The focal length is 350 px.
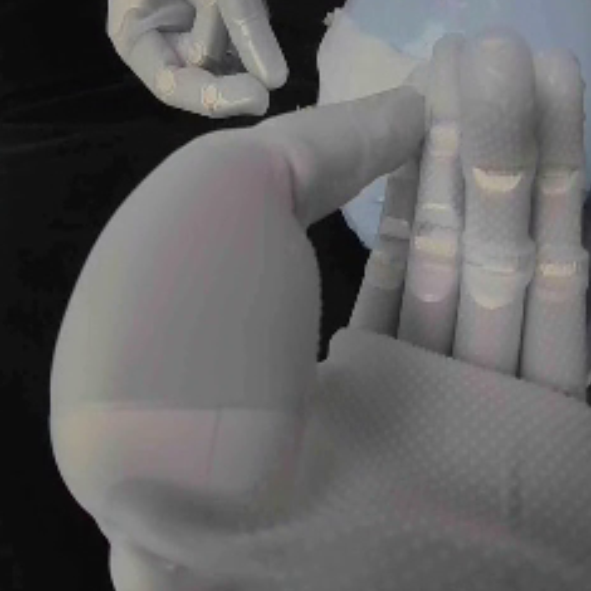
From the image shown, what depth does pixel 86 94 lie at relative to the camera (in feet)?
3.70

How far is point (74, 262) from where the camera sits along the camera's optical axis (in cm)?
81.0

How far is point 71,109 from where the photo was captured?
110.2cm

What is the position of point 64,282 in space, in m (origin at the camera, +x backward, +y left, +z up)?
(-0.792, 0.601, -0.008)

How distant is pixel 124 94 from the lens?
1.10 meters

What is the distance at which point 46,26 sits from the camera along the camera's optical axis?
92.6 centimetres

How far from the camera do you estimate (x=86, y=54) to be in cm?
103.0

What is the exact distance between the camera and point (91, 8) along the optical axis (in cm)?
91.7

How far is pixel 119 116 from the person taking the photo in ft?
3.48

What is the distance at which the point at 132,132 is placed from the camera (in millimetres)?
1027
